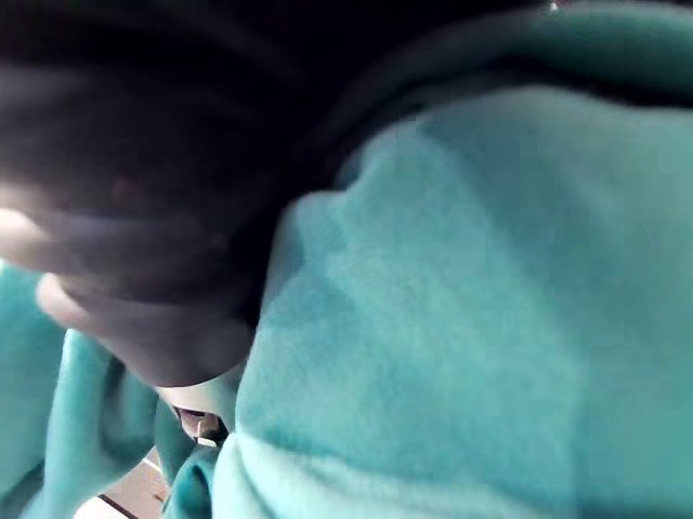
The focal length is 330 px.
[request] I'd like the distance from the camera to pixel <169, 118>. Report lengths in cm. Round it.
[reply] 4
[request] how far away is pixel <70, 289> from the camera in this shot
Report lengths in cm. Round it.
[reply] 6
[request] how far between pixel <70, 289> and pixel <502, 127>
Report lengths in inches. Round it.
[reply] 3
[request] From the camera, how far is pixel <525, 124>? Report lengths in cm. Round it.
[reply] 4
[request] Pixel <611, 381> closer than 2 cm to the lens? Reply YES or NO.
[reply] NO
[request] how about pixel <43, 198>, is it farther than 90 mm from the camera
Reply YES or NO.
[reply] NO
